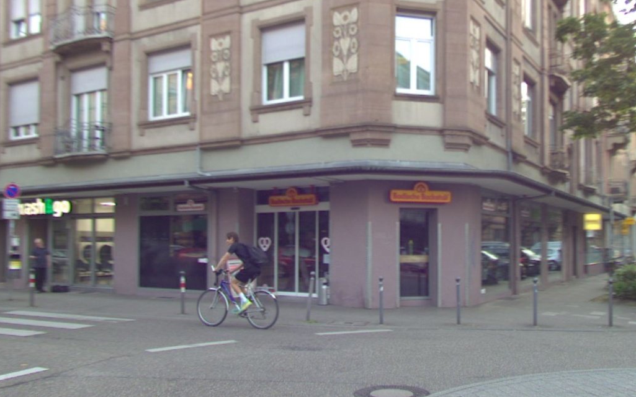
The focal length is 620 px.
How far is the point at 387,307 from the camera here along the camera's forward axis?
1438cm

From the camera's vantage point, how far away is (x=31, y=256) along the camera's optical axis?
19.8 metres

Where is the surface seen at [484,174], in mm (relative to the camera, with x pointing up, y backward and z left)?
(526, -13876, -3778)

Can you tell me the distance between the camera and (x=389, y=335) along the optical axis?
10.8 meters

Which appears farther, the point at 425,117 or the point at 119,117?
the point at 119,117

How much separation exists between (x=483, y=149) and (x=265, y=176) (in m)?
6.00

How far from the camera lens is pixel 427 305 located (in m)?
15.0

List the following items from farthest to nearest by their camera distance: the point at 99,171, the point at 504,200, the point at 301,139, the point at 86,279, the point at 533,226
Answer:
the point at 86,279
the point at 533,226
the point at 99,171
the point at 504,200
the point at 301,139

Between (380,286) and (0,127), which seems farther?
(0,127)

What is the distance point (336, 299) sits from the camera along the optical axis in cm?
1477

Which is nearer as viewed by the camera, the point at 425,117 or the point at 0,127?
the point at 425,117

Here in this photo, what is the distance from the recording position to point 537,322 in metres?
12.0

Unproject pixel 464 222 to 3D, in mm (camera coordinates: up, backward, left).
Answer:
(-568, -14949, -3593)

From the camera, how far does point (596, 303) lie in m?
17.1

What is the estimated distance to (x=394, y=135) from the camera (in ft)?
48.6

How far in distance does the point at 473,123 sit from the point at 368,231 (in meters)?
3.93

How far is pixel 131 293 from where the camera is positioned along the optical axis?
18568mm

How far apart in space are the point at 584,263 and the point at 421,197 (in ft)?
59.8

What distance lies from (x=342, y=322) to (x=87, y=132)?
1133 cm

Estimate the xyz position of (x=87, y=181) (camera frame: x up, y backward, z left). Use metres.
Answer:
(0.52, -20.16, 7.31)

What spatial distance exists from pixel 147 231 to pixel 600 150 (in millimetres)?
26497

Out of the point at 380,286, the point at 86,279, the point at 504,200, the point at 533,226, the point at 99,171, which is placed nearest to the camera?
the point at 380,286

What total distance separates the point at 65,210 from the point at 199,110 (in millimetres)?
5634
